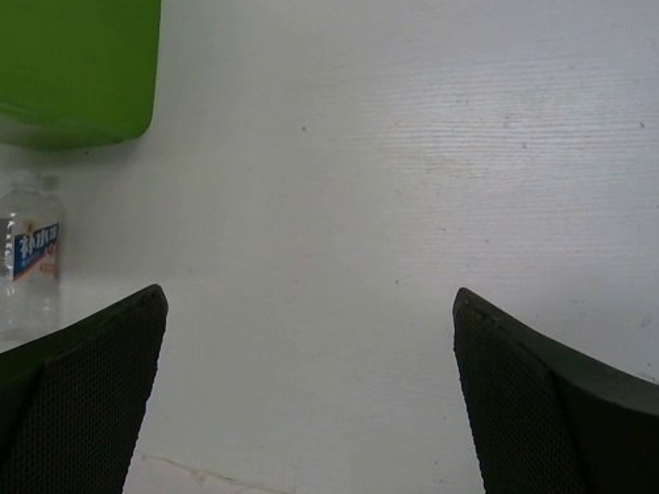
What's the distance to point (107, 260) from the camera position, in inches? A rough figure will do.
23 in.
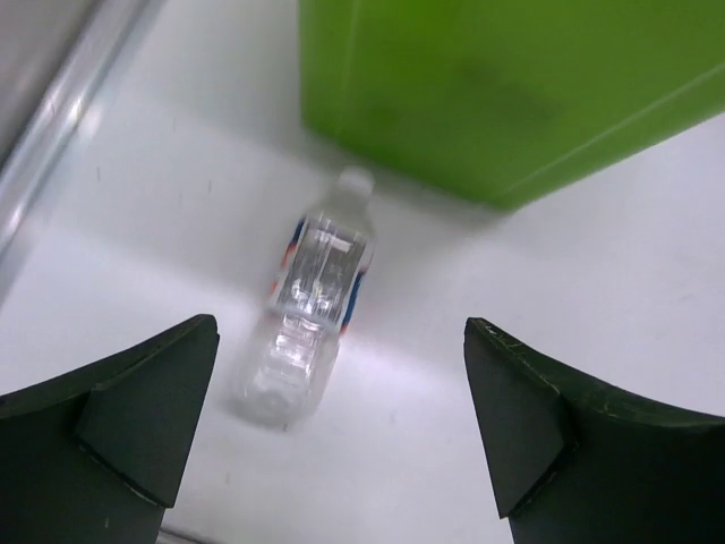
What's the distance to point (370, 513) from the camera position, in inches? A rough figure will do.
14 in.
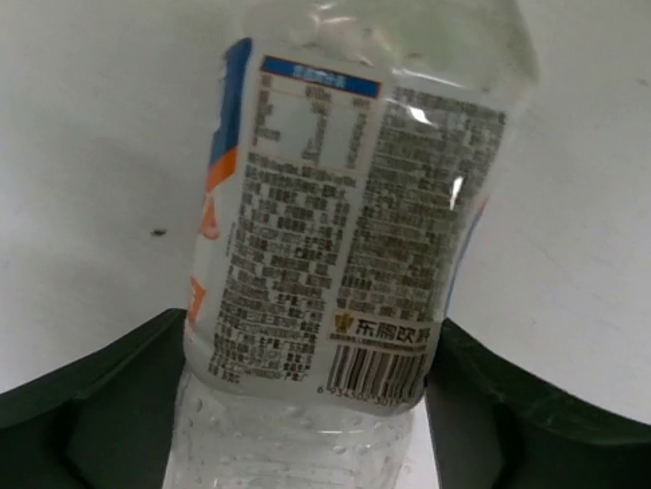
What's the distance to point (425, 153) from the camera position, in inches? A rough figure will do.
4 in.
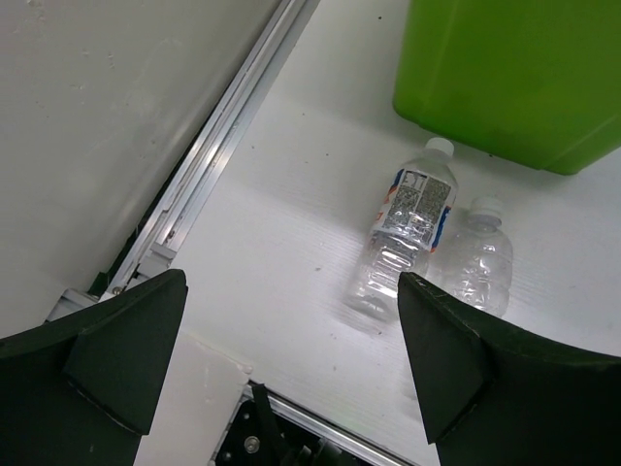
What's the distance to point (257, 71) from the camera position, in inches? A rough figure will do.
20 in.
